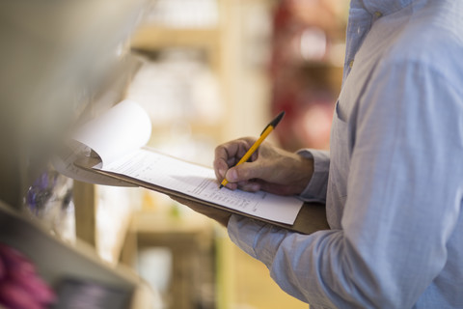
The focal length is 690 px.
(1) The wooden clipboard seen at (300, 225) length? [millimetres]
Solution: I'd put the wooden clipboard seen at (300, 225) at 310 mm.
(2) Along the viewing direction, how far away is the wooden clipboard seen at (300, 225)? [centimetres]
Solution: Estimated at 78.9 cm.
